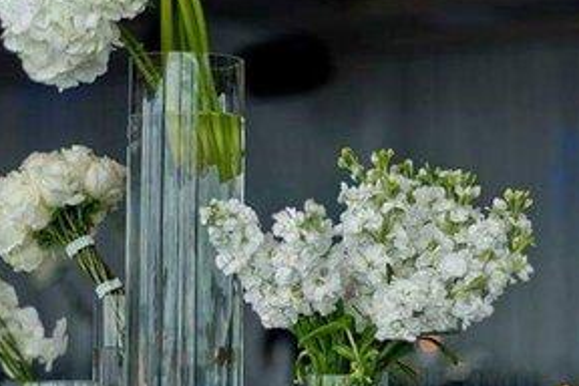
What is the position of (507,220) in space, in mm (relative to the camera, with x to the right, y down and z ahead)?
(262, 33, 2237)

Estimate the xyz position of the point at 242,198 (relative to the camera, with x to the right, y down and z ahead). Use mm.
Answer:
(-60, 6, 2374)

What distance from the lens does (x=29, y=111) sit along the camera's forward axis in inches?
547

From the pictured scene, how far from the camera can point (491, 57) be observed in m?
12.6

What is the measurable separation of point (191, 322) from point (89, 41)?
1.23 feet

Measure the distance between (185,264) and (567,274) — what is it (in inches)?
395

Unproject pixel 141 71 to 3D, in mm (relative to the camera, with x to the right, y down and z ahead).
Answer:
(-190, -156, 2410)

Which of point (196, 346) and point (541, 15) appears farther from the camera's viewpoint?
point (541, 15)

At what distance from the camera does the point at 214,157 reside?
2.38 m

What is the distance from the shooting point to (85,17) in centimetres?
231

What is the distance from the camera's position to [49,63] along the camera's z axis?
2.35 m

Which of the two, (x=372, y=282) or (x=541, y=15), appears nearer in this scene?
(x=372, y=282)

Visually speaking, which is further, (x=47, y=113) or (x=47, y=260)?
(x=47, y=113)

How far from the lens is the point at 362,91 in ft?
42.3

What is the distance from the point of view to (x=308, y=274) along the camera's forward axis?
2.23m

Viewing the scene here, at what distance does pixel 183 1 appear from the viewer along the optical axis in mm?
2435

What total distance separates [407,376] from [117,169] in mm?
482

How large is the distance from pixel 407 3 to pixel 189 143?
10301 millimetres

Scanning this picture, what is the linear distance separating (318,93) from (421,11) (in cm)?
95

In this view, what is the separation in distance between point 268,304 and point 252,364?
33.2 feet

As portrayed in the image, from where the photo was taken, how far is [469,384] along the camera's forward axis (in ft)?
38.5
